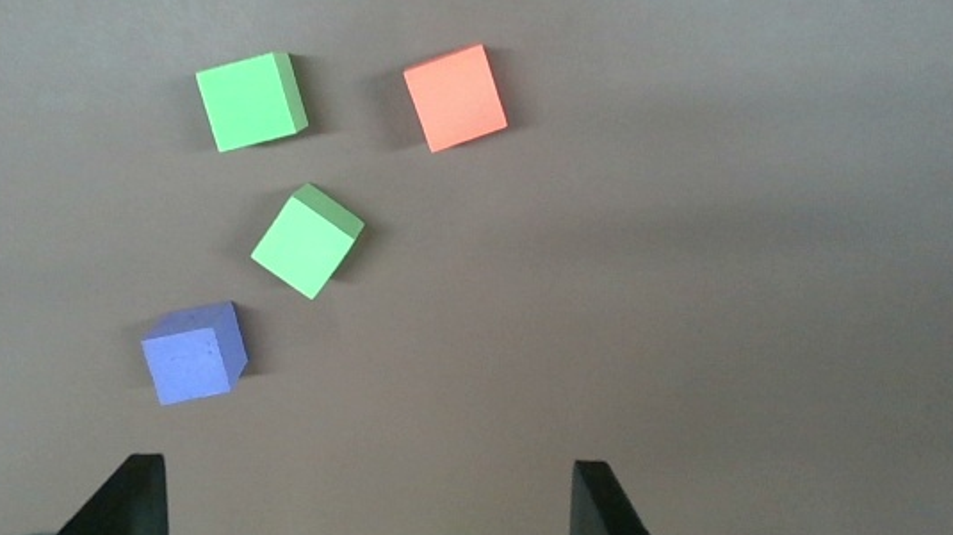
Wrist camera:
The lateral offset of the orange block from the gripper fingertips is 3.9 cm right.
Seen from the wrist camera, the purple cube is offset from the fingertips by 17.0 cm left.
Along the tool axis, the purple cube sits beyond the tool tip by 39.4 cm.
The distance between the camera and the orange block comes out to 50.7 cm.
